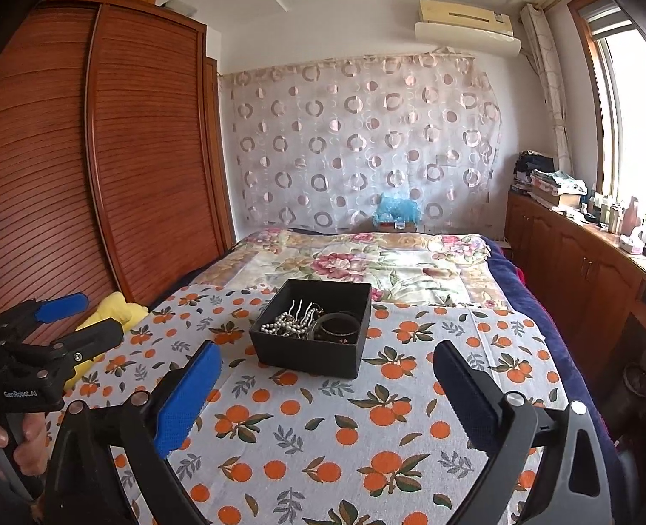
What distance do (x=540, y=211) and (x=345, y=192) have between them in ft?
4.990

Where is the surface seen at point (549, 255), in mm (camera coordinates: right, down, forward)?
(1410, -56, 1183)

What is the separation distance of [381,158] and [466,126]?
75.8 centimetres

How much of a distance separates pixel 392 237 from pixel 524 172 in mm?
1302

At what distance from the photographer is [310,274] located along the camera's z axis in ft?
3.795

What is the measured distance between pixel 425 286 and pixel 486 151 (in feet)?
4.865

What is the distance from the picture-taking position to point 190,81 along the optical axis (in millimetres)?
992

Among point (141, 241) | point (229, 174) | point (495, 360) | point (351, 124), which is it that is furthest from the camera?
point (229, 174)

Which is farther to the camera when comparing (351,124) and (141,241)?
(351,124)

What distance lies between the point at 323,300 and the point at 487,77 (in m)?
2.250

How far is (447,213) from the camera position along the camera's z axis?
194.0cm

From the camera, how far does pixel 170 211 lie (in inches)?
40.98

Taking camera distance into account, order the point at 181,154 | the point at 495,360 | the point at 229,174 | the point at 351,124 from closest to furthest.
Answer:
the point at 495,360
the point at 181,154
the point at 351,124
the point at 229,174

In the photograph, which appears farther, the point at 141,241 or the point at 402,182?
the point at 402,182

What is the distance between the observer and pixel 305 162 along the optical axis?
206.4 cm

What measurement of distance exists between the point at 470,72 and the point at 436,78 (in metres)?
0.319

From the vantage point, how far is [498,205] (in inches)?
70.29

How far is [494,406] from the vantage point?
2.26 inches

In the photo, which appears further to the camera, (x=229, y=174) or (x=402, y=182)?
(x=229, y=174)

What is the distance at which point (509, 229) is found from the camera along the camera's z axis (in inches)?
69.14

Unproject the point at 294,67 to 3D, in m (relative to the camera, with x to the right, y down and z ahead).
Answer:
(-0.239, -1.620, 1.733)

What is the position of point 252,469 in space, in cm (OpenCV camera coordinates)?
(-6.7, 19.2, 18.2)

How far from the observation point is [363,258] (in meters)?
1.265
